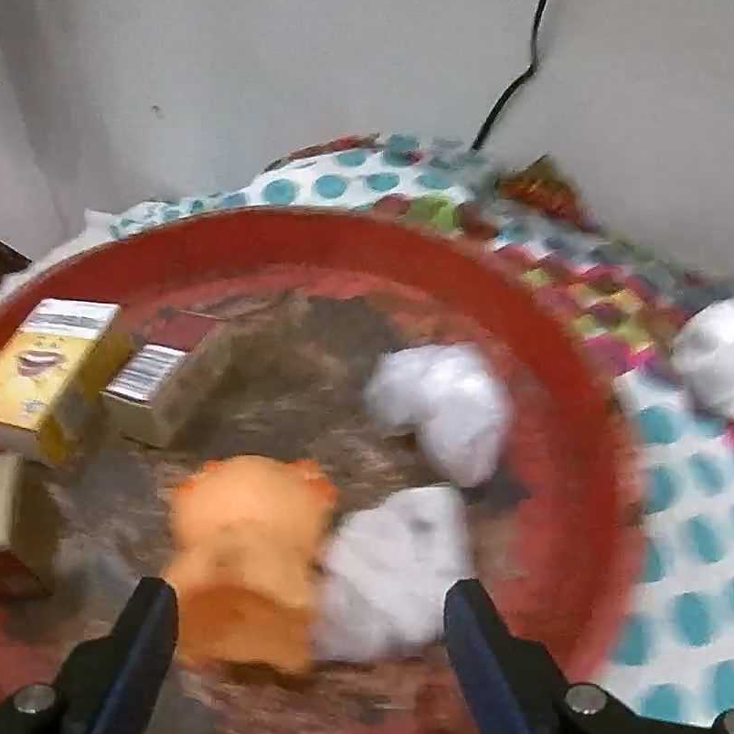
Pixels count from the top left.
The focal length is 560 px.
The orange toy — depth?
Answer:
17.1 cm
Give the true size of the orange toy along its longest axis.
Answer:
6.7 cm
How wide does the orange toy measure?
Answer:
4.2 cm
